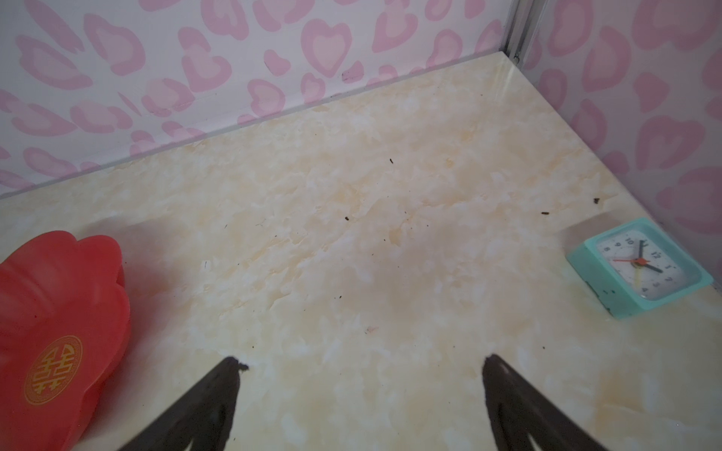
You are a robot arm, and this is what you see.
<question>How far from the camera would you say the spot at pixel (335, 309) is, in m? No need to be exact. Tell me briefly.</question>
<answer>The range from the camera to the spot at pixel (335, 309) is 0.25 m.</answer>
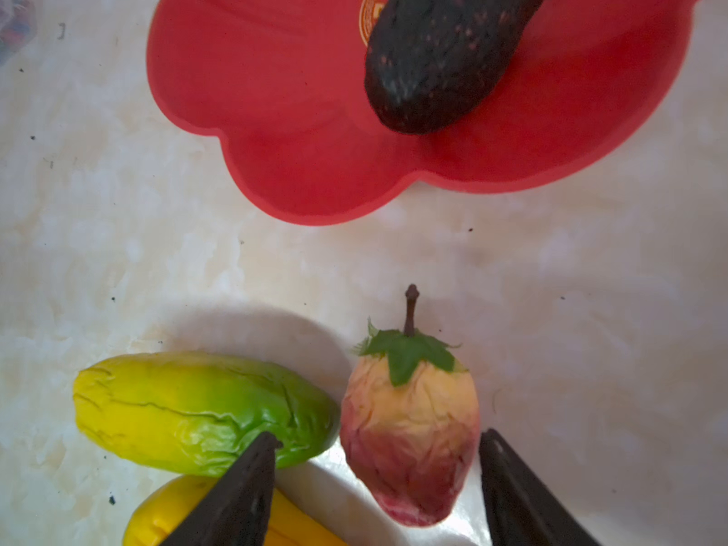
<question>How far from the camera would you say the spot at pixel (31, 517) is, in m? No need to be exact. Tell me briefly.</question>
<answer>The range from the camera to the spot at pixel (31, 517) is 0.21 m.</answer>
